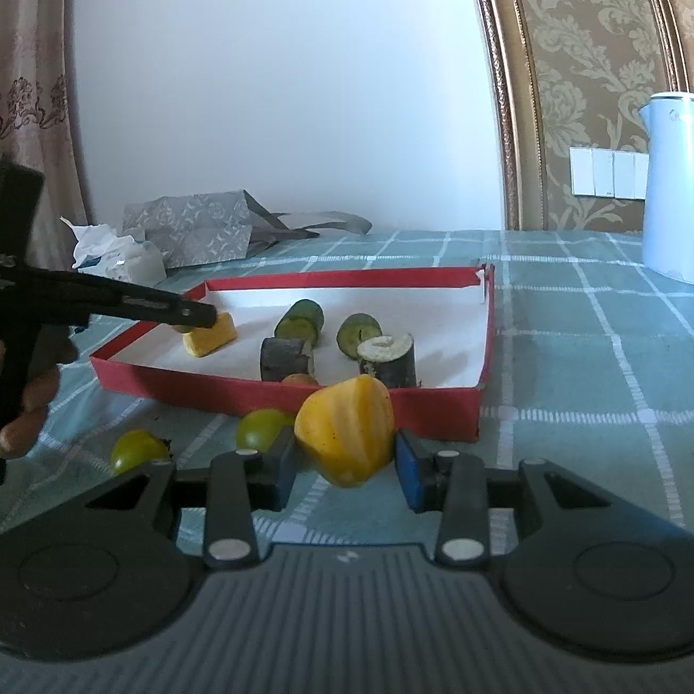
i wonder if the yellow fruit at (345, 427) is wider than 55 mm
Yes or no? no
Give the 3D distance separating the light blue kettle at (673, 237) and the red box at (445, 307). ~314 mm
